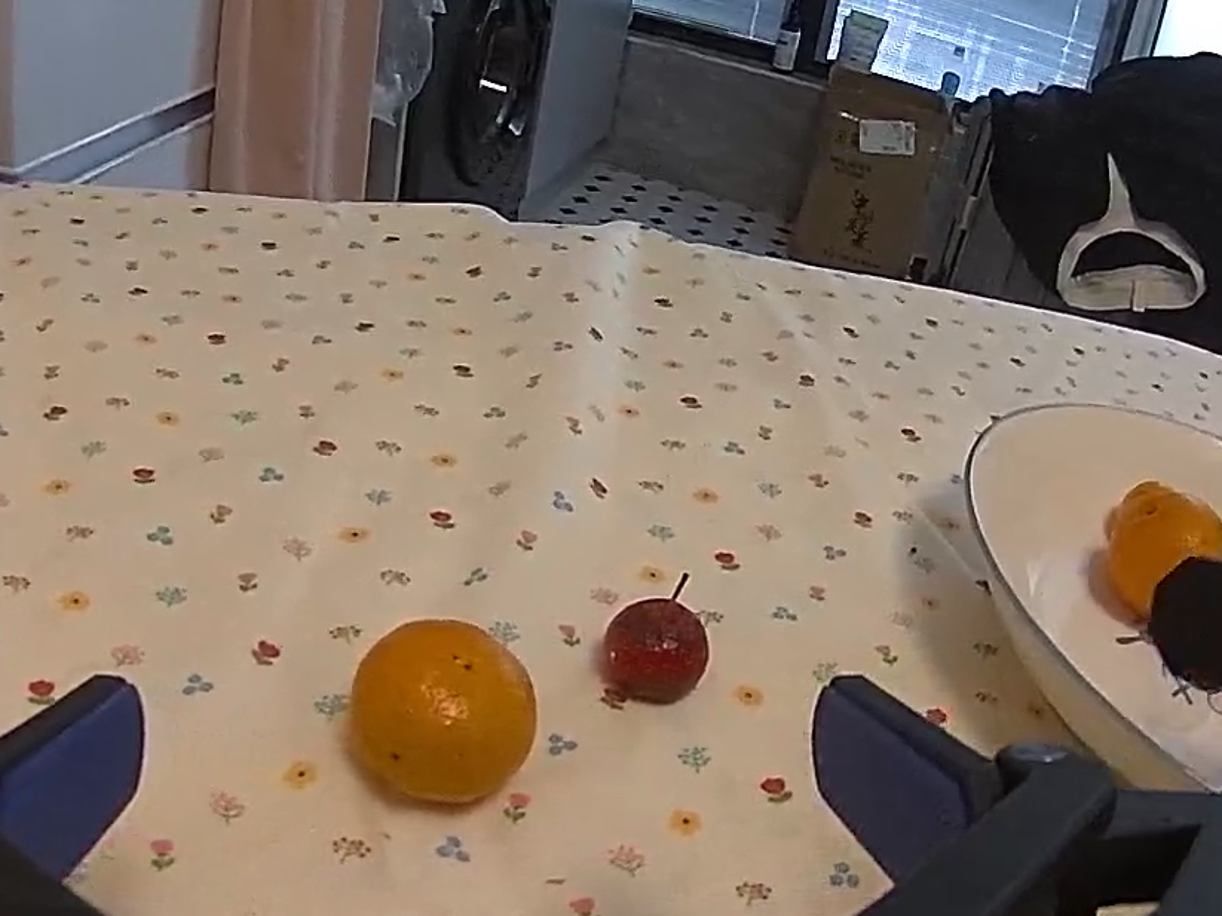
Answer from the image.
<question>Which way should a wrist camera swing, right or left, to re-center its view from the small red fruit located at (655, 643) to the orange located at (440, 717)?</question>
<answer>Left.</answer>
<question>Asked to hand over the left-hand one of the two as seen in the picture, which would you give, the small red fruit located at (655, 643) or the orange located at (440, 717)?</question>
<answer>The orange.</answer>
